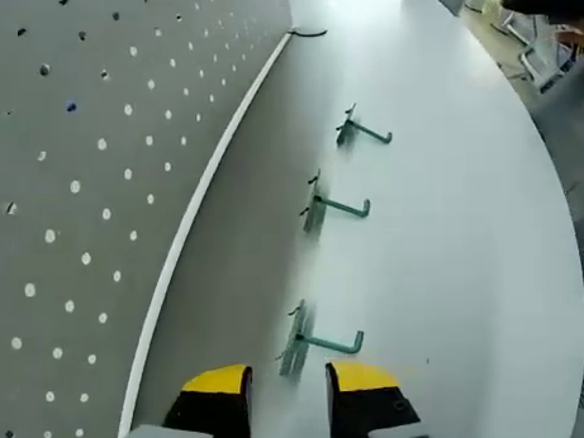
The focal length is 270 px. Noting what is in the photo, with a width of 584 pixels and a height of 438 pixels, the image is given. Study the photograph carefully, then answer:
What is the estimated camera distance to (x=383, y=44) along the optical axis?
0.32m

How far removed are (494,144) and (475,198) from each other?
0.281ft

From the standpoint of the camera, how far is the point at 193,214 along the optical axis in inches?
7.78

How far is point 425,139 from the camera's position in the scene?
0.21 meters

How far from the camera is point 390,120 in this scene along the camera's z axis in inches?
9.03

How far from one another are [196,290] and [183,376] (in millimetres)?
60

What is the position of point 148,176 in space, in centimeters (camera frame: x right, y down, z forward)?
(-8.6, -2.7, 14.5)

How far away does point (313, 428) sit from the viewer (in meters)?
0.12

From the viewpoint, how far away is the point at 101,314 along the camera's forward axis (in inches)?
4.45

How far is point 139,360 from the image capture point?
14.2 centimetres

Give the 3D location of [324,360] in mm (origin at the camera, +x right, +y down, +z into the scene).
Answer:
(20, 81, 139)

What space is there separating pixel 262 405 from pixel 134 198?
0.14m

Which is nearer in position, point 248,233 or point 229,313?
point 229,313

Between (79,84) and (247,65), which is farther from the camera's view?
(247,65)

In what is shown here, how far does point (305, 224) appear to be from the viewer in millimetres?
182

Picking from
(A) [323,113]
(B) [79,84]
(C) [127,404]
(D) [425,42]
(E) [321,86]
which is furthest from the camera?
(D) [425,42]

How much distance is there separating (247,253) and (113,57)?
0.15m

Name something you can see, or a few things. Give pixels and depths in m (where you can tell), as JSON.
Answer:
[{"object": "white tabletop", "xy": [459, 247], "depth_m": 0.162}, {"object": "pegboard", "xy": [53, 158]}]
